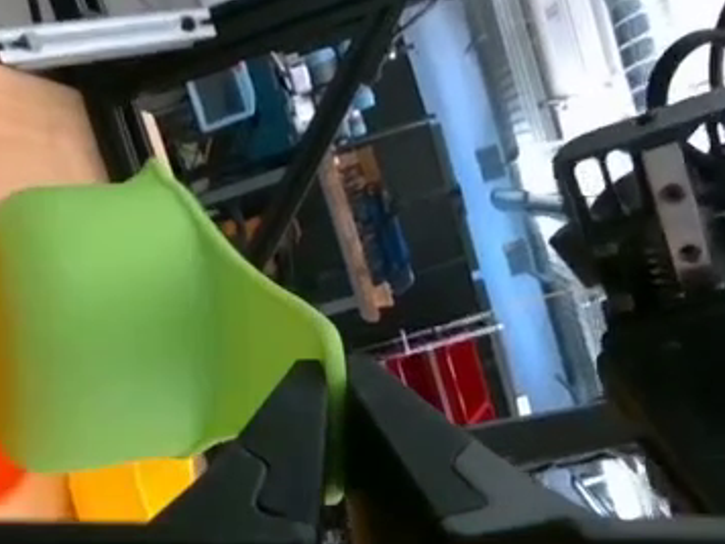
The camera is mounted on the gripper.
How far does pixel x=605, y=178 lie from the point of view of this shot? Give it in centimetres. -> Close to 21.7 centimetres.
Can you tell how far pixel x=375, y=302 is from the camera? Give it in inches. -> It's about 99.3 inches away.
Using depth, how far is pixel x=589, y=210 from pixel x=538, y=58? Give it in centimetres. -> Somewhere around 423.8 centimetres.
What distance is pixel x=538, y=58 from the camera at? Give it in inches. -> Roughly 163.5 inches.
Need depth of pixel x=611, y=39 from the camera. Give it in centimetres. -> 378.6 centimetres, roughly.
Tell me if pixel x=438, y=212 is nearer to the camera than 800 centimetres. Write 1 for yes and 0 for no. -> 1
